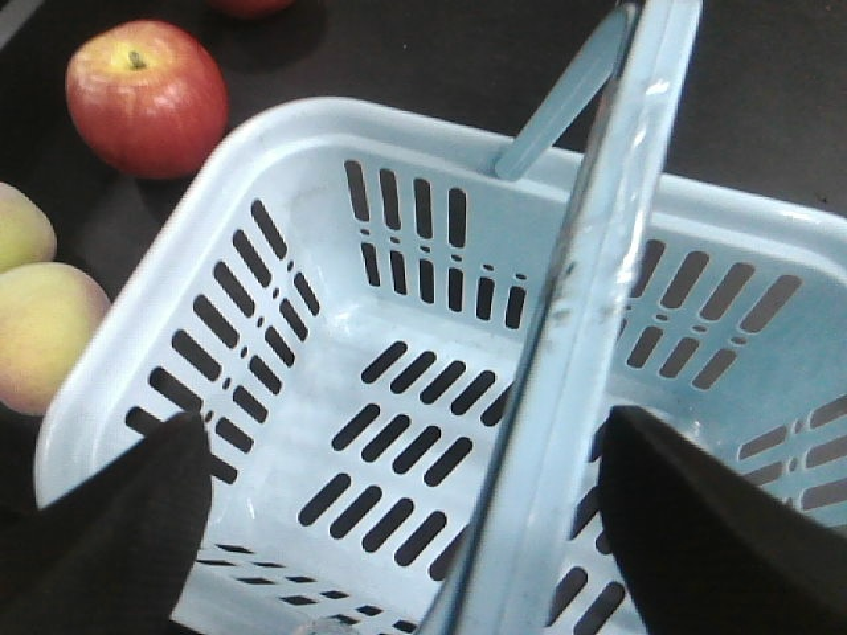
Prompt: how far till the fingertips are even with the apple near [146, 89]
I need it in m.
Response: 0.317

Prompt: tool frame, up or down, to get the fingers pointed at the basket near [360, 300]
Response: down

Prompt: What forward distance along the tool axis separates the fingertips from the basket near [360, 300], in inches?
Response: 10.3

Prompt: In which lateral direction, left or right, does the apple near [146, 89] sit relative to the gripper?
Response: left

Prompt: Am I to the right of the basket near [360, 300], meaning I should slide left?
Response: yes

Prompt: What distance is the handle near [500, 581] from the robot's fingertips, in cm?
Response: 3.0

